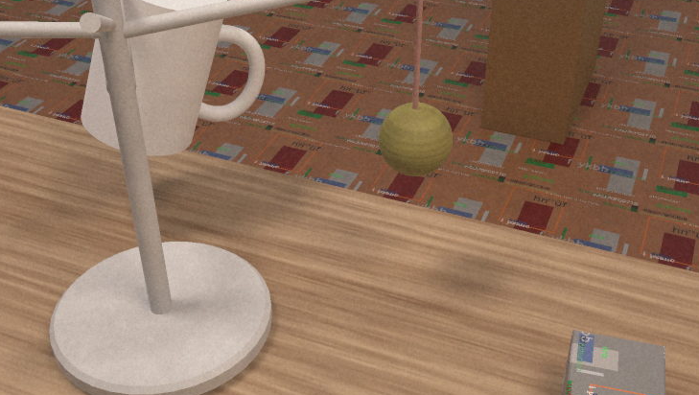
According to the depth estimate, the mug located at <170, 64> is 0.501 m from the camera.
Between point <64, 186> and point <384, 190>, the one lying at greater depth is point <384, 190>.
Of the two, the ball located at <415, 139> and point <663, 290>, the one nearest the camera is the ball located at <415, 139>.
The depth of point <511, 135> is 2.429 m.
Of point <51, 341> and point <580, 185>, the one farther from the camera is point <580, 185>.
